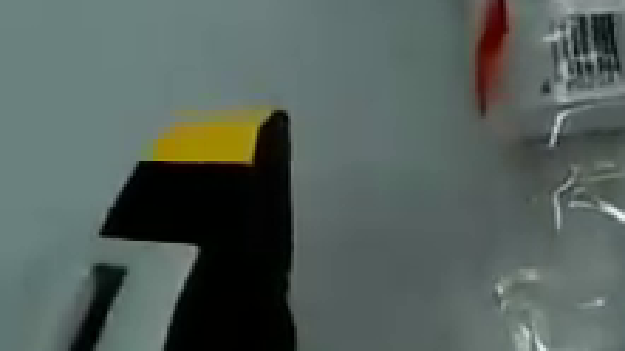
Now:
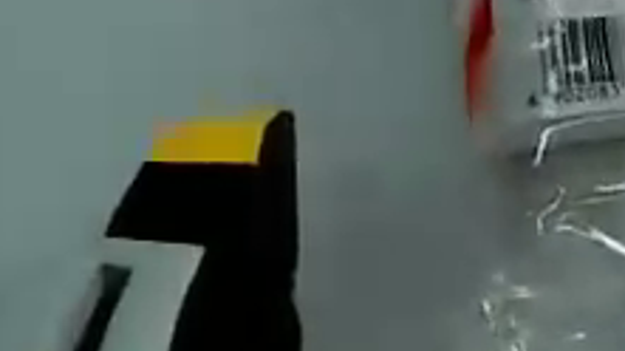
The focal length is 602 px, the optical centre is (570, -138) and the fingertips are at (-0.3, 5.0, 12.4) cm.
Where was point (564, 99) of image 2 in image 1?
[575, 86]
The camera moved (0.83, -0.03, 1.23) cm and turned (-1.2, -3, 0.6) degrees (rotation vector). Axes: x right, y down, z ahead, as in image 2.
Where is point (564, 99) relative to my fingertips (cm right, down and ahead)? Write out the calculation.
Same point in image 1: (575, 86)
Lens distortion: large, but it mostly cancels out here
Corrected for the turn = (575, 86) rotated by (1.2, 3, -0.6) degrees = (609, 72)
Shift in x = 609 - 564 = 45 px
Pixels from centre = 609 - 570 = 39 px
Depth = (focal length * move right - pixels from centre * move ahead) / shift = (602 * 0.83 - 39 * 1.23) / 45 = (499.66 - 47.97) / 45 = 451.69 / 45 = 10.0 cm
Right of the camera ~ -0.1 cm
Down from the camera ~ 4.2 cm
From the fingertips = (right, down, depth) - fingertips = (-0.1, 4.2, 10.0) - (-0.3, 5.0, 12.4) = (0.2, -0.8, -2.4) cm
Would the fingertips close on that exact spot? yes
